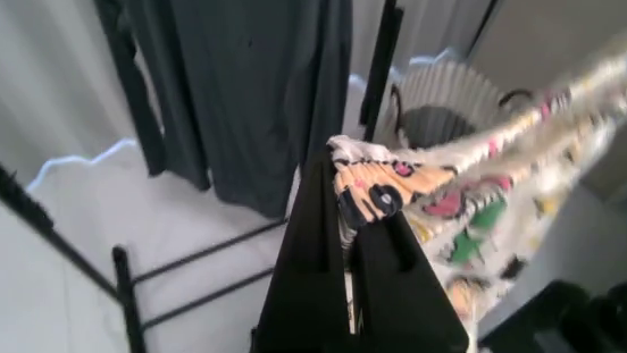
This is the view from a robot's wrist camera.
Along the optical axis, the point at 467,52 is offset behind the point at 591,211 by 397mm.
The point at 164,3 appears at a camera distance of 531mm.
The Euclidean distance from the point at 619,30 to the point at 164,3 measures 1383mm.
